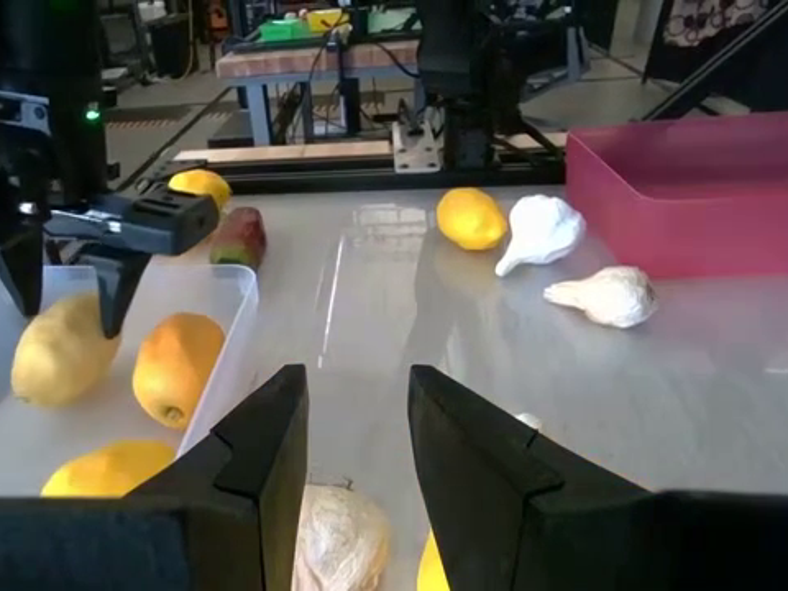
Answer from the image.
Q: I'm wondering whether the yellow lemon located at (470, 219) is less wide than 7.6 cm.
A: yes
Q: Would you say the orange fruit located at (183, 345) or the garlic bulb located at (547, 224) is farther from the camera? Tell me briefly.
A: The garlic bulb is the more distant one.
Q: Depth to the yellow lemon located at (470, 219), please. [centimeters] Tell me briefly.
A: Roughly 44.5 cm from the viewpoint.
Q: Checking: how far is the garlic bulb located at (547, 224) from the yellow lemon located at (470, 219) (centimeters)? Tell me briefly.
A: That's roughly 6.2 cm.
